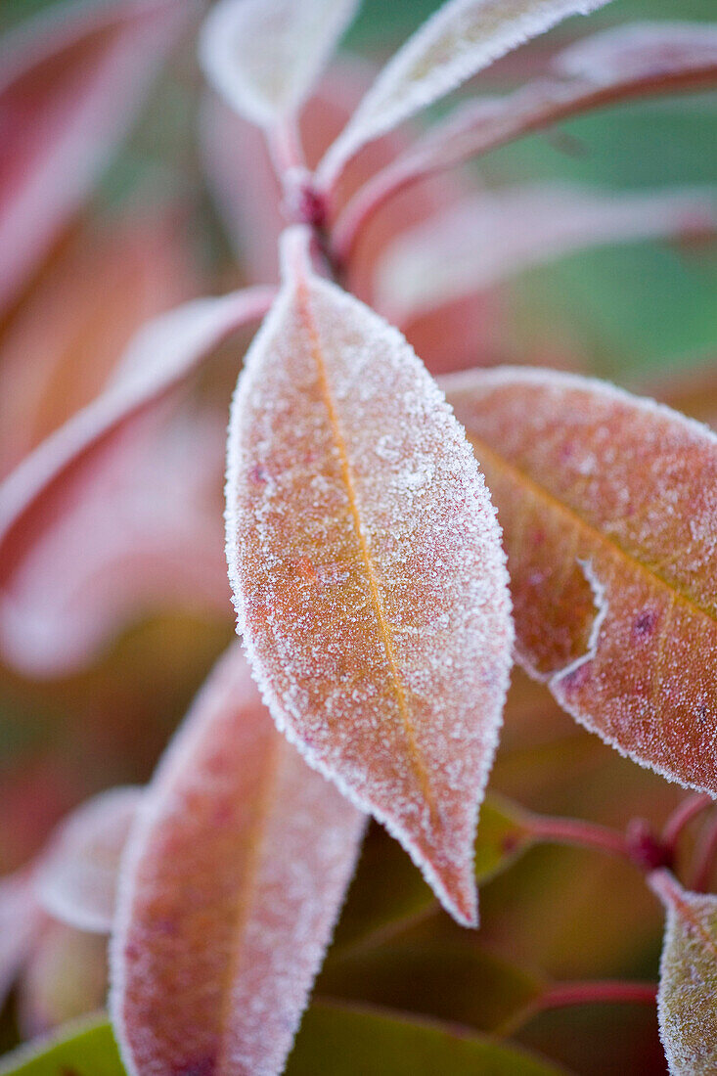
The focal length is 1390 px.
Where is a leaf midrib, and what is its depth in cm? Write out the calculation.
Position in the image: (361, 540)
Opposite edges: (300, 282), (434, 816)
Apparent size = √((434 - 300)² + (816 - 282)²) = 551 px
Physical size ≈ 4.7 cm
Distance from the camera = focal length × physical size / apparent size = 1390 × 4.7 / 551 = 11.9 cm
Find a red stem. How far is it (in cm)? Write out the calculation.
Position in the image: (598, 994)
Opposite edges: (537, 1000), (655, 991)
Apparent size = √((655 - 537)² + (1000 - 991)²) = 118 px
Physical size ≈ 1.3 cm
Distance from the camera = focal length × physical size / apparent size = 1390 × 1.3 / 118 = 15.3 cm
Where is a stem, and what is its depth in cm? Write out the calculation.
Position in the image: (578, 834)
Opposite edges: (526, 822), (629, 848)
Apparent size = √((629 - 526)² + (848 - 822)²) = 106 px
Physical size ≈ 1.2 cm
Distance from the camera = focal length × physical size / apparent size = 1390 × 1.2 / 106 = 15.7 cm
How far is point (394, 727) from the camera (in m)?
0.116
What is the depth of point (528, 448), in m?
0.139
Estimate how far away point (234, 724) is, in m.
0.153
